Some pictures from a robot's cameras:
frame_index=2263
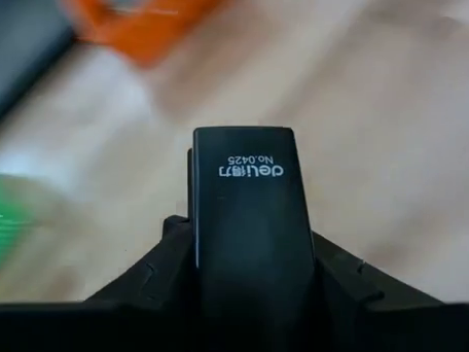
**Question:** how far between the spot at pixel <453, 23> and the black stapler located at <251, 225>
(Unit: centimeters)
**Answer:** 22.8 cm.

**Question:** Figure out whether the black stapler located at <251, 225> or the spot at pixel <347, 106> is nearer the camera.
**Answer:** The black stapler located at <251, 225>.

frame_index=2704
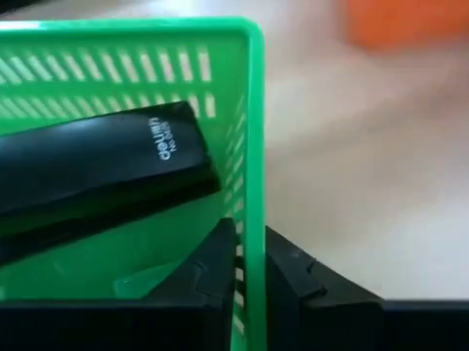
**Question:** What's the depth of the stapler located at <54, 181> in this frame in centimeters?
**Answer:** 9.6 cm.

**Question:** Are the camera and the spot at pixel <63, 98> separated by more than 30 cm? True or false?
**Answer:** False.

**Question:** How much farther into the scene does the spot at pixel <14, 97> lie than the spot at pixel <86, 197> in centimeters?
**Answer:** 3.0 cm.

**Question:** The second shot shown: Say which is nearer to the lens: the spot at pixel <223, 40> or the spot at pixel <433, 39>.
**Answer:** The spot at pixel <223, 40>.

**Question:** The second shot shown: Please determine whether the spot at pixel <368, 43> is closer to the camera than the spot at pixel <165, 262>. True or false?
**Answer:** False.

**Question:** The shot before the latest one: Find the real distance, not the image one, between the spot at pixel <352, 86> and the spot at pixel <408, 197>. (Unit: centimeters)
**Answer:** 8.1 cm.

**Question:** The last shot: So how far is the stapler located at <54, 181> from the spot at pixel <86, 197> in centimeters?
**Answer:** 1.1 cm.

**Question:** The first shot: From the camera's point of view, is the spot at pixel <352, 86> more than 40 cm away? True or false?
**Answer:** False.

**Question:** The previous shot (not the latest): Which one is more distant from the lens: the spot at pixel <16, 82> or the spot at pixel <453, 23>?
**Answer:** The spot at pixel <16, 82>.

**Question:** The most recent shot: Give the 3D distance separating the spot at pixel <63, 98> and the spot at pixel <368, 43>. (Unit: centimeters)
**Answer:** 14.6 cm.

